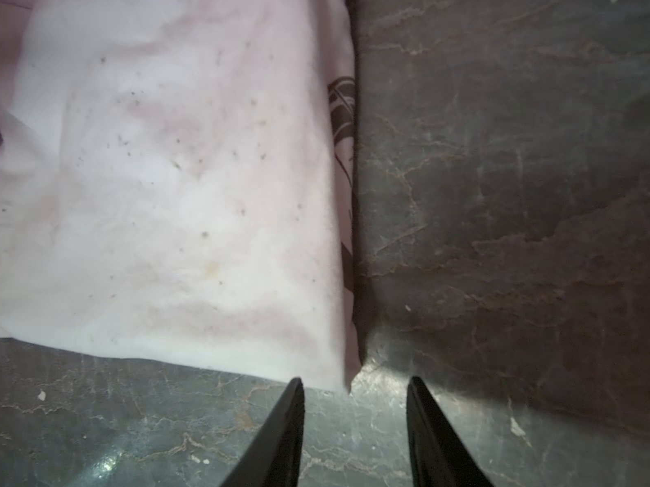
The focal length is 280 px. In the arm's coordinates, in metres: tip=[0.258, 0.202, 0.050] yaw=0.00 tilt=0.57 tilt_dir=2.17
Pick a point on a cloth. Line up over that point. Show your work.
Cloth: at (166, 229)
Where the gripper would land: (376, 351)
Error right in the picture ≈ -0.104 m
Error up in the picture ≈ 0.054 m
Picture right, in the arm's axes = (cos(yaw), sin(yaw)) = (cos(0.00), sin(0.00)) = (1.000, 0.000)
Picture up, in the arm's axes = (-sin(yaw), cos(yaw)) = (0.000, 1.000)
Move = error right × picture right + error up × picture up = -0.104 × (1.000, 0.000) + 0.054 × (0.000, 1.000) = (-0.104, 0.054) m
Target = tip + move = (0.258, 0.202) + (-0.104, 0.054) = (0.154, 0.256) m
Length of the move = √((-0.104)² + 0.054²) = 0.117 m
Already lined up (within 0.02 m)? 0.117 ≥ 0.02, so no
